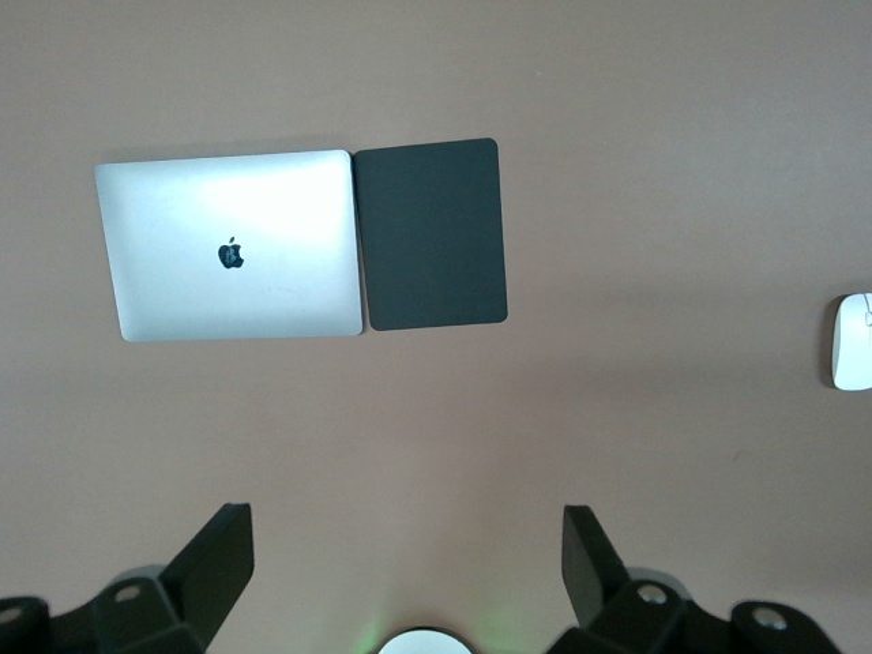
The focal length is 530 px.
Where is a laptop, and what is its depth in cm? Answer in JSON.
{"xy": [228, 245], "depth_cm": 61.6}
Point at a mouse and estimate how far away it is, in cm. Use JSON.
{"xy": [852, 334], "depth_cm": 58.3}
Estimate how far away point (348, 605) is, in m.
0.715
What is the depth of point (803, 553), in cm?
66.4
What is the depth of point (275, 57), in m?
0.580
